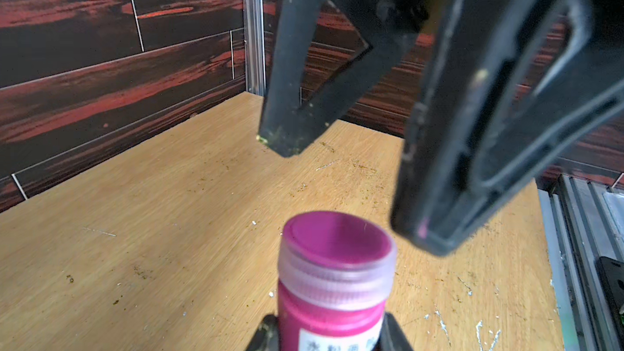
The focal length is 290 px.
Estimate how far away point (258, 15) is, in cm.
70.4
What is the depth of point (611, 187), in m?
0.547
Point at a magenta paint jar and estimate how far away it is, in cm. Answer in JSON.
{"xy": [336, 262], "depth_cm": 7.0}
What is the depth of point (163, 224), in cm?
40.3
